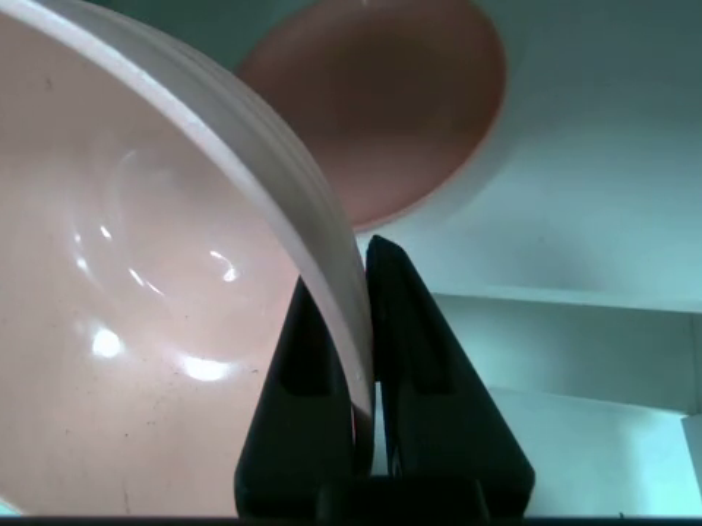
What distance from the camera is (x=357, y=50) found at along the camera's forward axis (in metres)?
0.267

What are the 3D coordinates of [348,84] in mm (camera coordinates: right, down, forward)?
(-2, -100, 266)

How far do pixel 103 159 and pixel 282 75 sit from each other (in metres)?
0.166

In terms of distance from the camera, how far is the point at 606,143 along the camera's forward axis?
215 millimetres

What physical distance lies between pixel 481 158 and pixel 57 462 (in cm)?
21.0

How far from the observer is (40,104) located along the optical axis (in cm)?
12.3

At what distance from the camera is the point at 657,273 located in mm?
194

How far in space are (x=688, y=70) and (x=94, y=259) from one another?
0.831ft

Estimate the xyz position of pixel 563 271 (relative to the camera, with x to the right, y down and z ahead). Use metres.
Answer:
(0.089, 0.003, 0.205)

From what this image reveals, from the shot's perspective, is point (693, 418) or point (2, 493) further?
point (693, 418)

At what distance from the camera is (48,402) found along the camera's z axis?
14.7 centimetres

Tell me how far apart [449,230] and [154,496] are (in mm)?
160

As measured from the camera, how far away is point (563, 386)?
444mm

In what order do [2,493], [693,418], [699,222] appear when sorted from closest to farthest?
1. [2,493]
2. [699,222]
3. [693,418]

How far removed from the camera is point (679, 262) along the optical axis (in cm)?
19.3

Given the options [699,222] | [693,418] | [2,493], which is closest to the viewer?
[2,493]

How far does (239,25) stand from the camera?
1.040 ft

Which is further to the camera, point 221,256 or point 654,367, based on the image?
point 654,367

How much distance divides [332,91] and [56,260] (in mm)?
175

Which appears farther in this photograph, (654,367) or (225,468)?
(654,367)

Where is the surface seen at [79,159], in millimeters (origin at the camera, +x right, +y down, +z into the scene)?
(-83, -31, 139)

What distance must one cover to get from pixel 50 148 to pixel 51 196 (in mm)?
17

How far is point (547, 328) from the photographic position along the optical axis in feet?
1.508
